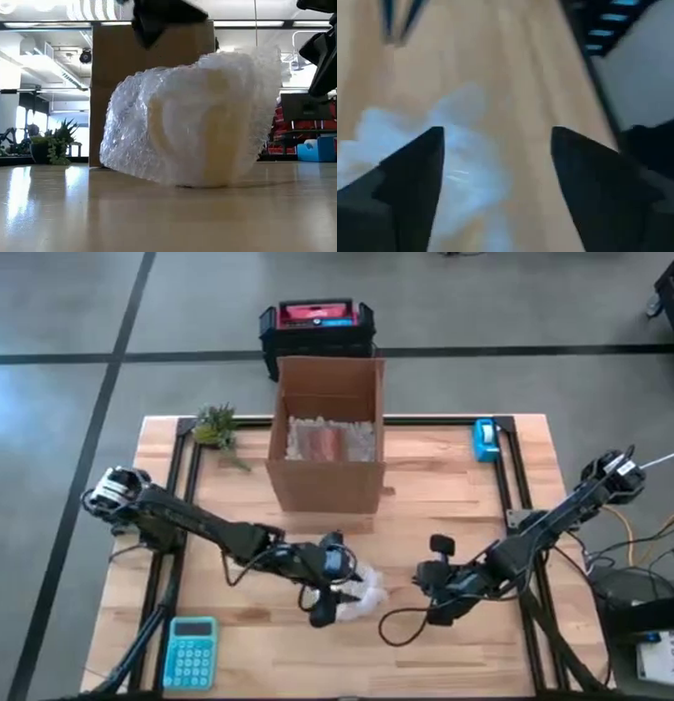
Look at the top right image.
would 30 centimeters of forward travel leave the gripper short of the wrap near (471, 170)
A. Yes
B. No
B
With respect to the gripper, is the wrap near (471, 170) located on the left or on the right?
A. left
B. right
A
